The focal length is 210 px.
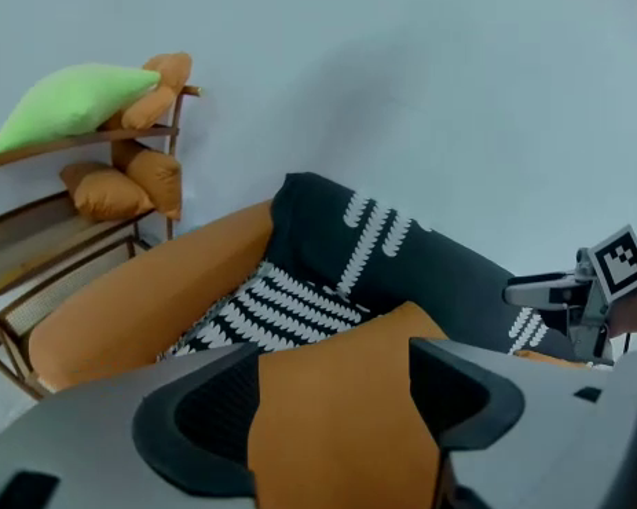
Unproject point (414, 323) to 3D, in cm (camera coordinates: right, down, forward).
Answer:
(20.9, 15.6, 41.8)

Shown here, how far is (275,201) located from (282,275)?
21.0cm

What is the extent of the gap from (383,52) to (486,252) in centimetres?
64.9

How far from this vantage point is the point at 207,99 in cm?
57.8

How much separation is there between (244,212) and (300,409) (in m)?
0.427

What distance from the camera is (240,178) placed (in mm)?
677

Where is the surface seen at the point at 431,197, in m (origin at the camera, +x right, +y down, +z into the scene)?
(0.313, -0.159, 0.516)

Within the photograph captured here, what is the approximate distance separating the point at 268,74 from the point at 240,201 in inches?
16.93

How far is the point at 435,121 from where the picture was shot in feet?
1.405

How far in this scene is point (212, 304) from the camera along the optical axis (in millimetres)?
415

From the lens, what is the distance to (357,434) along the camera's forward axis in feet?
0.724

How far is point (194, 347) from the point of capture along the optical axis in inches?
13.30

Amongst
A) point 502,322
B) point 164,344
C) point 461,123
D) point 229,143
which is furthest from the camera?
point 229,143

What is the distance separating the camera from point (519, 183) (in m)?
0.409

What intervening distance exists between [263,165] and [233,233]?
12.49 inches

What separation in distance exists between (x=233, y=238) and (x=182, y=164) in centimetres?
57.3

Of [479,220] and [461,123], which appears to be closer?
[461,123]

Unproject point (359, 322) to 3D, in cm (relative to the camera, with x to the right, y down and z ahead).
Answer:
(11.4, 19.4, 56.8)

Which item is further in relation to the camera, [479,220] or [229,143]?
[229,143]

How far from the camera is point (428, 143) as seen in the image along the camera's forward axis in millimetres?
459

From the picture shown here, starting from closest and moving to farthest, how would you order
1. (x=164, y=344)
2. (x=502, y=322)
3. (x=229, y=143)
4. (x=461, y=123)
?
(x=164, y=344)
(x=461, y=123)
(x=502, y=322)
(x=229, y=143)

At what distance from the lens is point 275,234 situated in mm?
563

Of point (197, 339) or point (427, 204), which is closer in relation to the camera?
point (197, 339)
